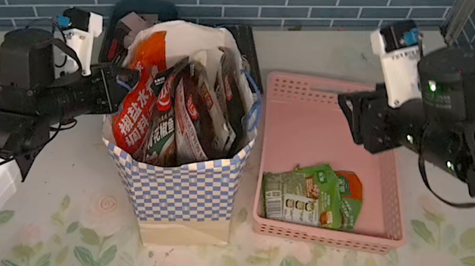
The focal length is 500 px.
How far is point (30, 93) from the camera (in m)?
0.575
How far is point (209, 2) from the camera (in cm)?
122.2
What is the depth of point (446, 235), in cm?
90.7
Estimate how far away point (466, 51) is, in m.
0.472
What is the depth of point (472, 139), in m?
0.441
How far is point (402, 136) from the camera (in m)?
0.544
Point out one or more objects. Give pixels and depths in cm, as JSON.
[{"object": "green small sachet", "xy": [323, 195], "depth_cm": 90.7}, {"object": "dark red fish seasoning packet", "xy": [235, 99], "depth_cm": 79.8}]
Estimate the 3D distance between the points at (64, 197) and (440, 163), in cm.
68.6
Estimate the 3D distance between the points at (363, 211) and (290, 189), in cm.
14.2
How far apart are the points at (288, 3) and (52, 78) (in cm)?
75.5
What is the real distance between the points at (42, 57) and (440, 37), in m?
1.040
